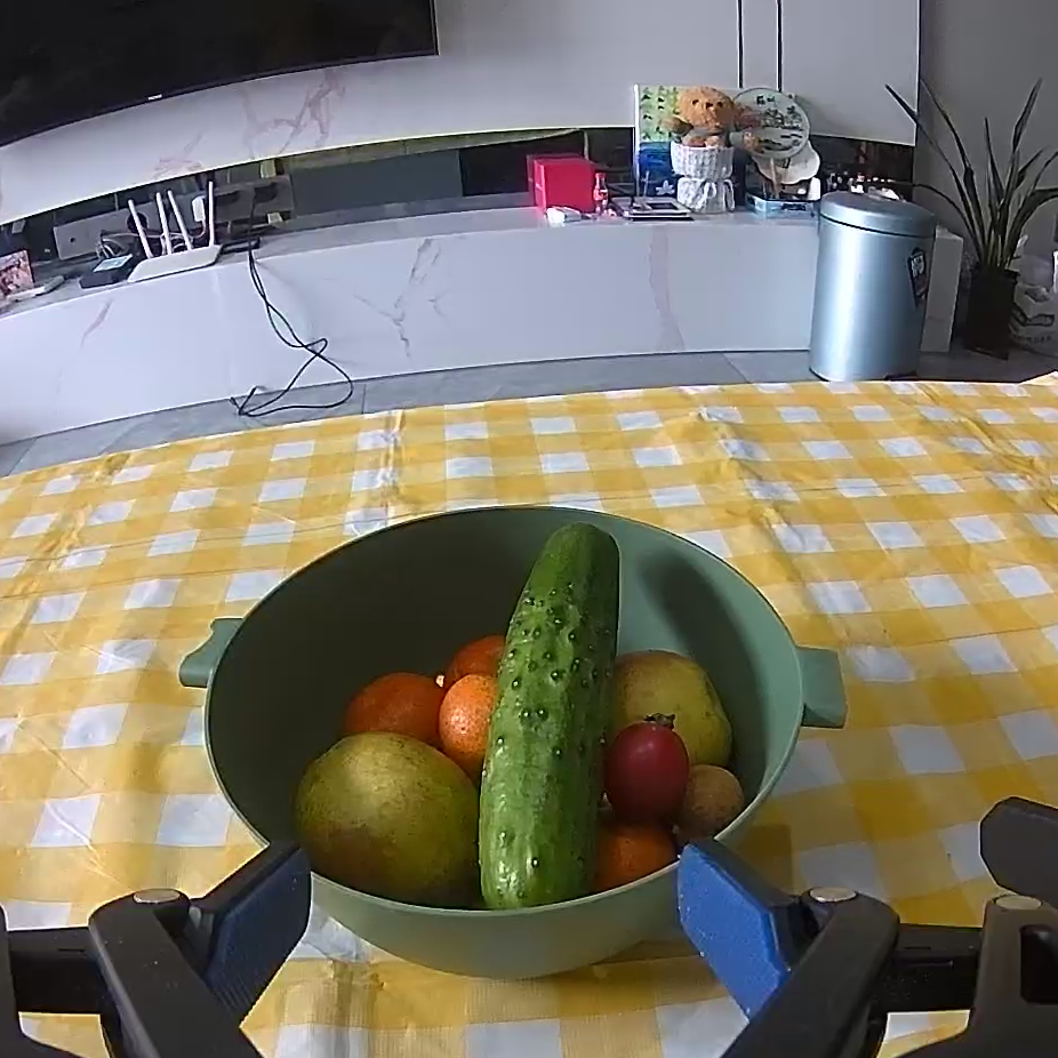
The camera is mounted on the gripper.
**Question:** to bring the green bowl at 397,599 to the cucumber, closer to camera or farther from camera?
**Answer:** Closer.

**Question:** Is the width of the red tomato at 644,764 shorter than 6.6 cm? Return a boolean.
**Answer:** True

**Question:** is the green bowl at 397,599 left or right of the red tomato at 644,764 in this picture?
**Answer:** Left.

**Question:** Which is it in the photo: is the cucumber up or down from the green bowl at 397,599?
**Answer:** Down.

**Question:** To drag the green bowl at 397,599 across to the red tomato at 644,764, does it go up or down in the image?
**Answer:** Down.

